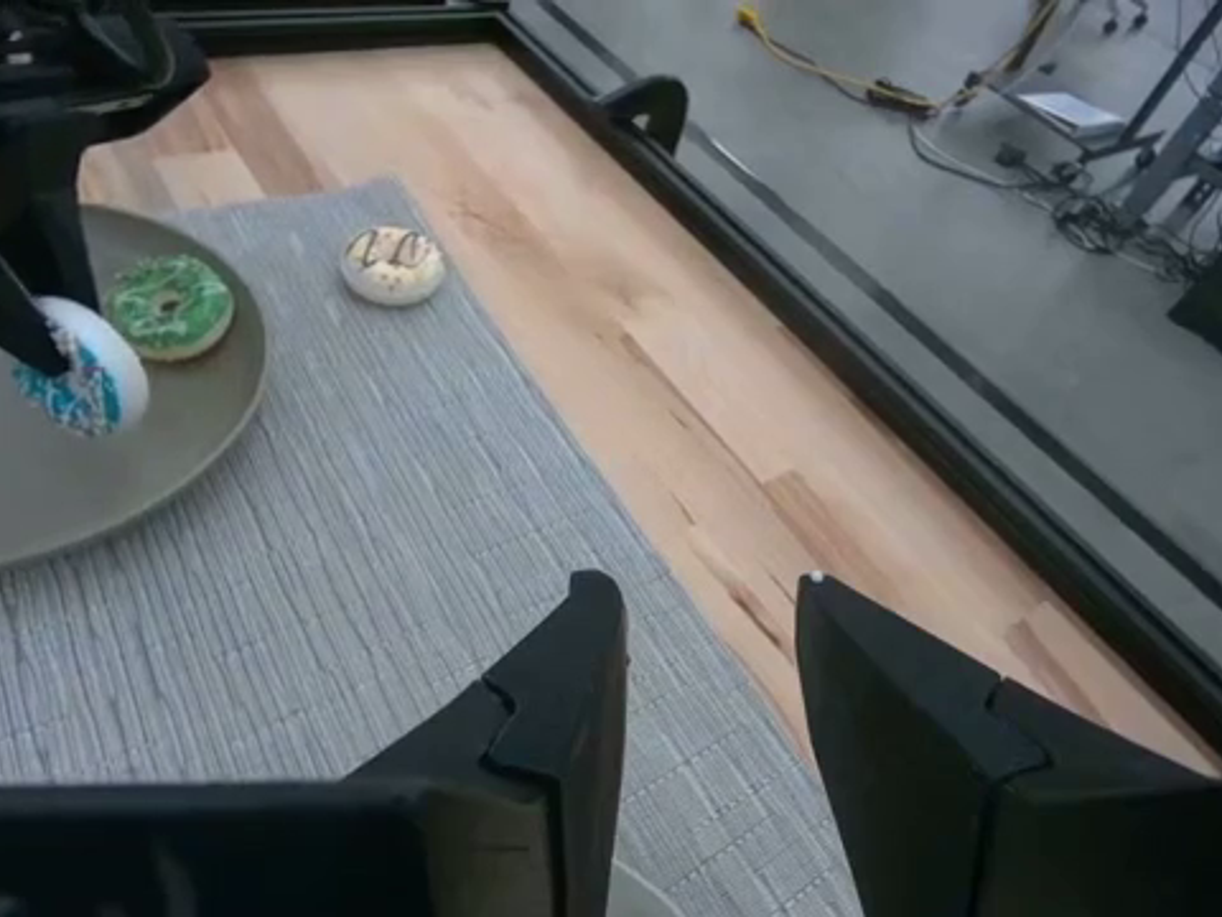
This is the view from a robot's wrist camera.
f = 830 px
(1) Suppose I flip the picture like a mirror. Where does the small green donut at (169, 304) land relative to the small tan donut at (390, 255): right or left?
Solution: Right
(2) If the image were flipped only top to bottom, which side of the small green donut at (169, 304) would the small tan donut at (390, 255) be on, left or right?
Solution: Right
